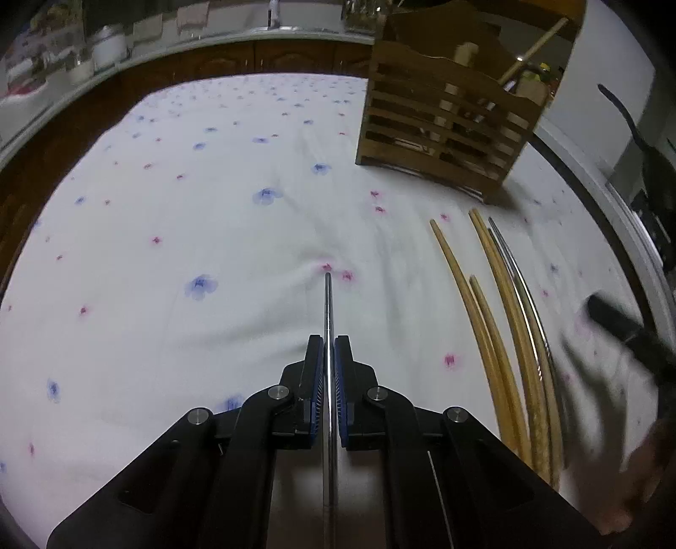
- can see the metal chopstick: yes
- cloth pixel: [178, 346]
